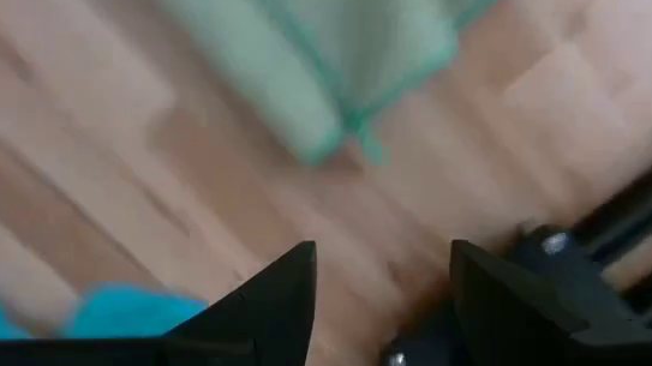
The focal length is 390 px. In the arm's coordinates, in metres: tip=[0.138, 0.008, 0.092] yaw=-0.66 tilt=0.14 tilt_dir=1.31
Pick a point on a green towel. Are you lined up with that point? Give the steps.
Green towel: at (321, 41)
Where the gripper would land: (380, 179)
Error right in the picture ~ -0.032 m
Error up in the picture ~ 0.071 m
Picture right, in the arm's axes = (cos(yaw), sin(yaw)) = (cos(-0.66), sin(-0.66)) = (0.790, -0.613)
Picture up, in the arm's axes = (-sin(yaw), cos(yaw)) = (0.613, 0.790)
Move = error right * picture right + error up * picture up = -0.032 * (0.790, -0.613) + 0.071 * (0.613, 0.790) = (0.018, 0.076) m
New position = tip + move = (0.138, 0.008) + (0.018, 0.076) = (0.156, 0.084) m
Length of the move = sqrt(0.018**2 + 0.076**2) = 0.078 m
Lined up (within 0.02 m)? 0.078 >= 0.02, so no
